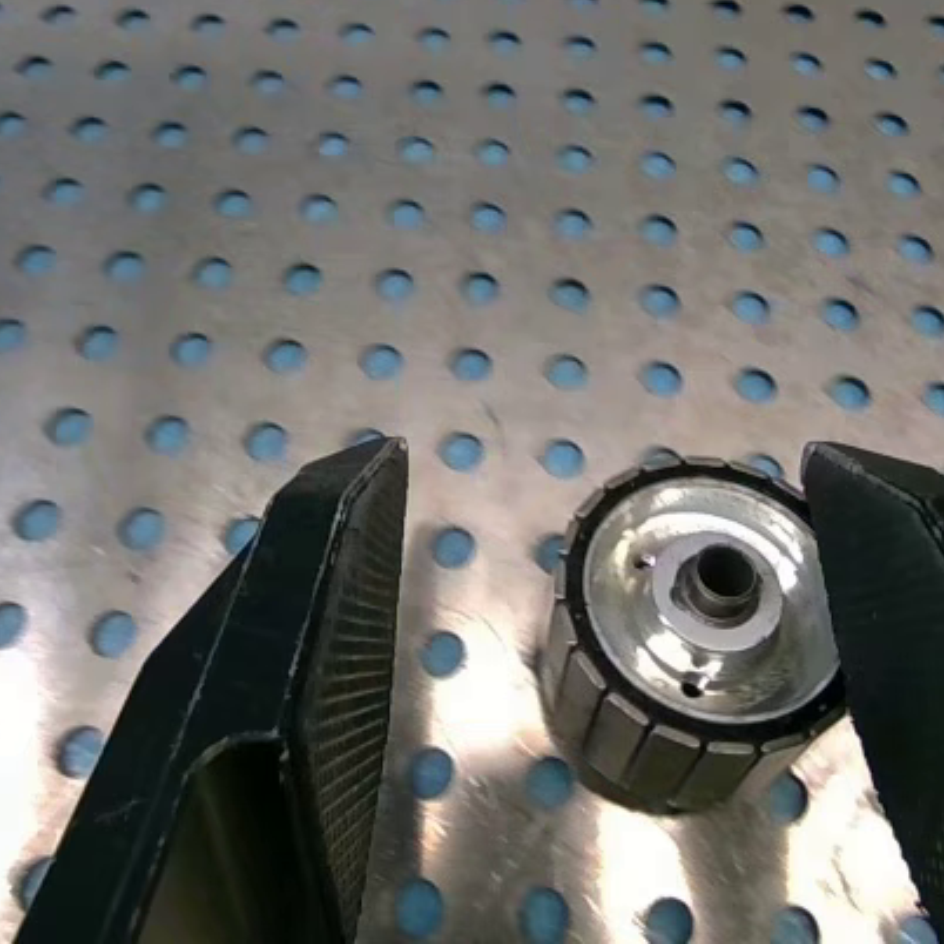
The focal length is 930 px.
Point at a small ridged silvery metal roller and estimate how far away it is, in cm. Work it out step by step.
Position in the image: (686, 661)
Edge pixels: (650, 465), (714, 802)
Span in pixels = sqrt((714 - 650)^2 + (802 - 465)^2) = 343 px
True span: about 4.3 cm
Depth = focal length * true span / span in pixels = 930 * 4.3 / 343 = 11.7 cm
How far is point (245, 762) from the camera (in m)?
0.060
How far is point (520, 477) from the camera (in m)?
0.147
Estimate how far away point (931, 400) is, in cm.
15.8
